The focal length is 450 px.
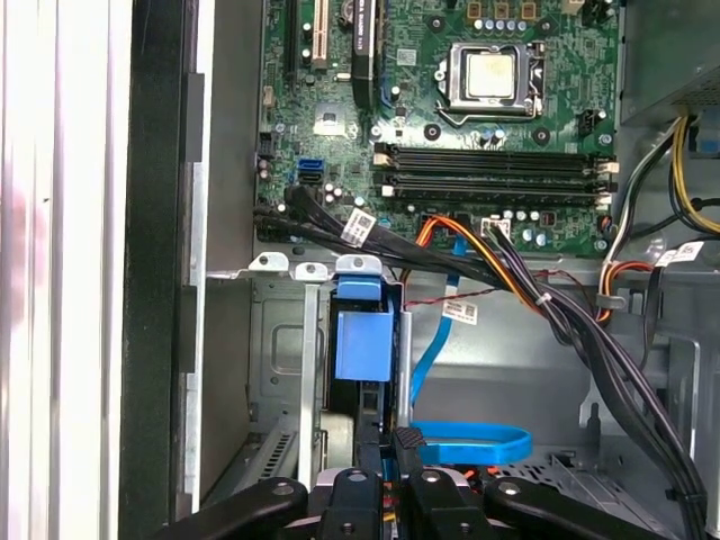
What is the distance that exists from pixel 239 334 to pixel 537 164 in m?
0.229

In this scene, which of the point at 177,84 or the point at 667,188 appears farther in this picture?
the point at 667,188

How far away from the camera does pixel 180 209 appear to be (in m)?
0.157

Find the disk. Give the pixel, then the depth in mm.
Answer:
[366,338], 171 mm

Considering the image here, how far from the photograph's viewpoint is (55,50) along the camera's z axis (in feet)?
1.096

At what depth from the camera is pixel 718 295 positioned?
209 mm

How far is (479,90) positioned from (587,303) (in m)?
0.166

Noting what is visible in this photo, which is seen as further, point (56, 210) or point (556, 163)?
point (56, 210)

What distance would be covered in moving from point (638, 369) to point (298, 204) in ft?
0.669

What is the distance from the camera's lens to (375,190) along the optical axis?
0.308m

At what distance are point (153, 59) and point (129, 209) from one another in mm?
53

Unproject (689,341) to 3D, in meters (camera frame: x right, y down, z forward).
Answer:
(0.171, 0.034, 0.228)

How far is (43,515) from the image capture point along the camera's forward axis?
0.340 m

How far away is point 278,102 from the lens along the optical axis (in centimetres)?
31.0

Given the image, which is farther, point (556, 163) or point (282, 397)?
point (282, 397)

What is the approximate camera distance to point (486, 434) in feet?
0.580

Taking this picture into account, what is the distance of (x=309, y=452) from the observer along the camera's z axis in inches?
6.92

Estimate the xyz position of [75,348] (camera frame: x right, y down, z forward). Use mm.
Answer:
(-216, 55, 338)
